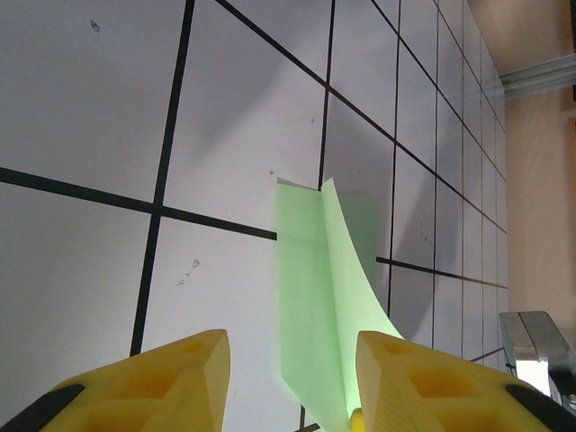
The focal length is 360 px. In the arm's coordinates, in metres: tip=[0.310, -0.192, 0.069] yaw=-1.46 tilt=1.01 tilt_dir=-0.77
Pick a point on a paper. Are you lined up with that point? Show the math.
Paper: pixel (310, 298)
Where the gripper would land if it went straight down: (164, 321)
Offset right in the image: about 0.090 m
Offset up in the image: about 0.000 m
Image right, in the arm's axes = (cos(yaw), sin(yaw)) = (cos(-1.46), sin(-1.46)) = (0.111, -0.994)
Image up, in the arm's axes = (-sin(yaw), cos(yaw)) = (0.994, 0.111)
Move = offset right * image right + offset up * image up = 0.090 * (0.111, -0.994) + 0.000 * (0.994, 0.111) = (0.010, -0.089) m
Target = tip + move = (0.310, -0.192) + (0.010, -0.089) = (0.320, -0.281) m
Length of the move = sqrt(0.010^2 + (-0.089)^2) = 0.090 m
Lined up (within 0.02 m)? 0.090 >= 0.02, so no
